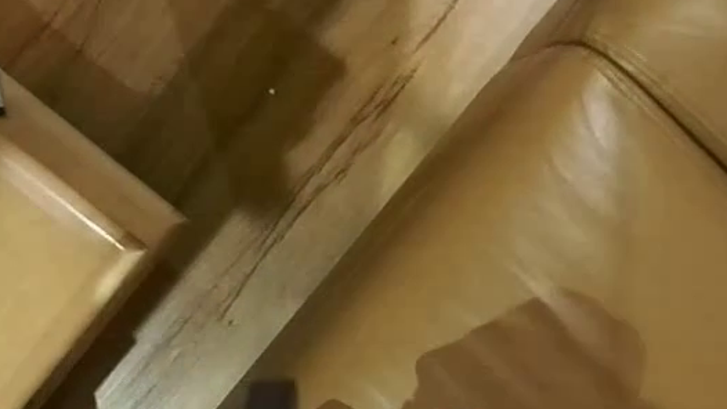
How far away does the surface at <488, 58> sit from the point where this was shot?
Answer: 130.9 cm or so.
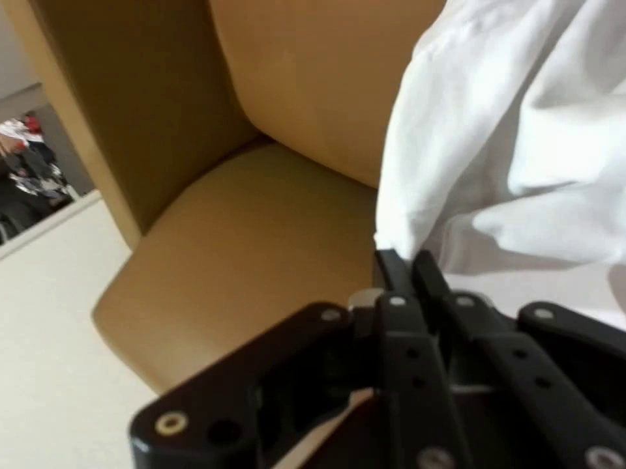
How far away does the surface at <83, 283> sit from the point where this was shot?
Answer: 106.9 cm or so.
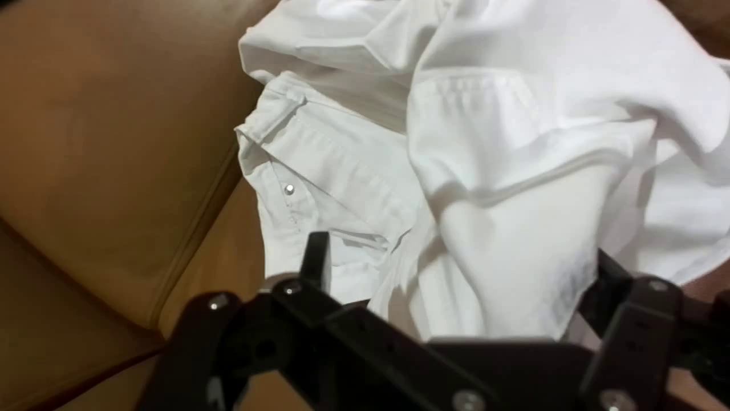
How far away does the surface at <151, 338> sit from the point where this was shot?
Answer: 50.5 cm or so.
